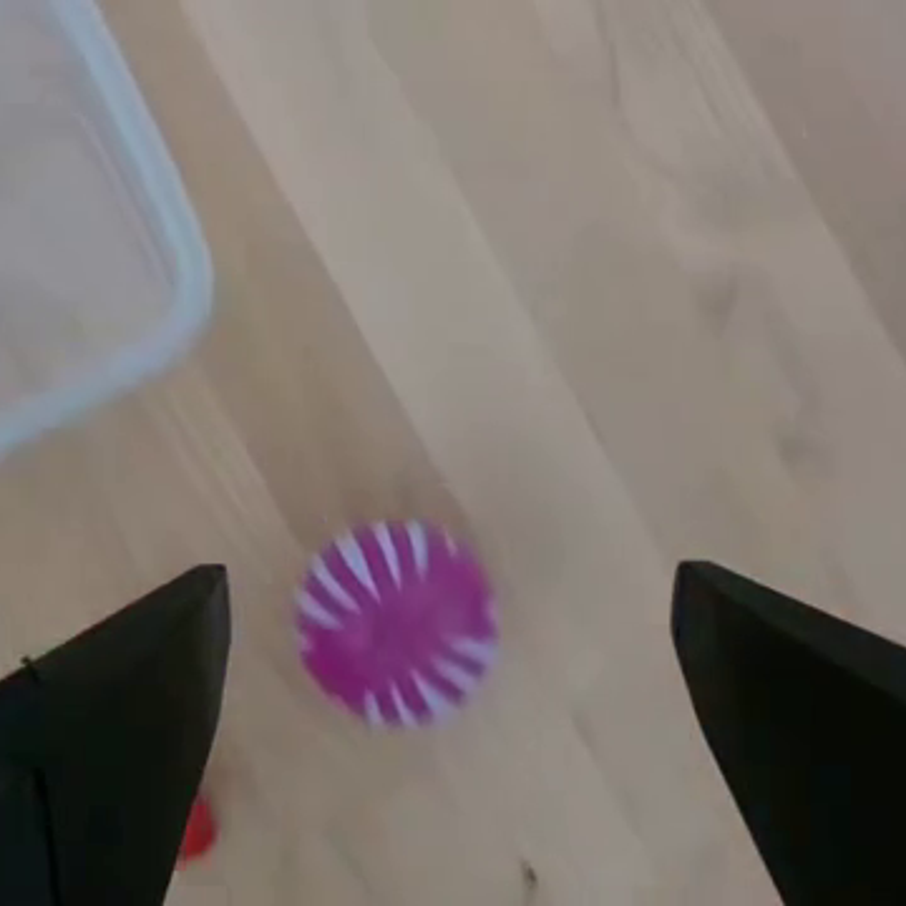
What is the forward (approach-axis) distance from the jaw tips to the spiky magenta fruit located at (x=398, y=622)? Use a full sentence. Along the tool axis, the spiky magenta fruit located at (x=398, y=622) sits beyond the tool tip by 0.088m.
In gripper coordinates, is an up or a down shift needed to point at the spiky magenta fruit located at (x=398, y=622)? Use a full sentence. In gripper coordinates, pointing straight at the spiky magenta fruit located at (x=398, y=622) requires the gripper to move down.
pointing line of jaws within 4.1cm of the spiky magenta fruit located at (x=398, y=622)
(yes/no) No
